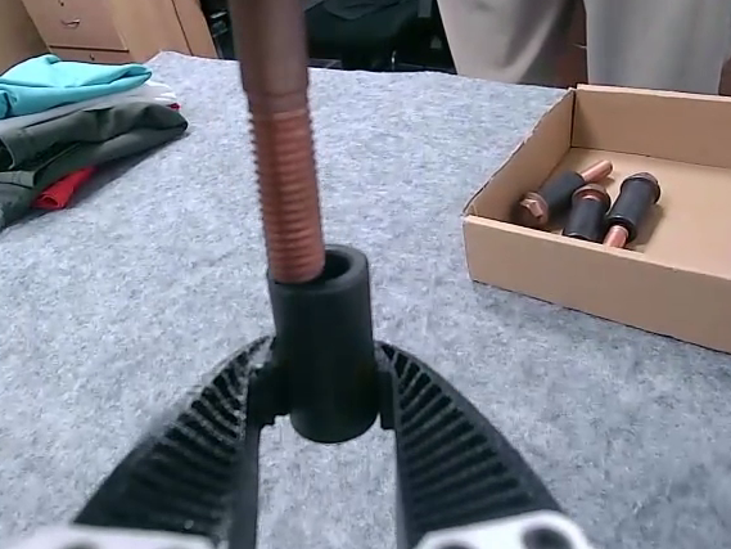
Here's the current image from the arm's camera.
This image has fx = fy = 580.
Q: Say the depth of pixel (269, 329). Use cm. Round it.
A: 30 centimeters.
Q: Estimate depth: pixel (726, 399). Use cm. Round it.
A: 22 centimeters.
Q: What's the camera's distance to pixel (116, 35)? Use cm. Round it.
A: 157 centimeters.
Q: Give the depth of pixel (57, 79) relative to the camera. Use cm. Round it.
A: 48 centimeters.
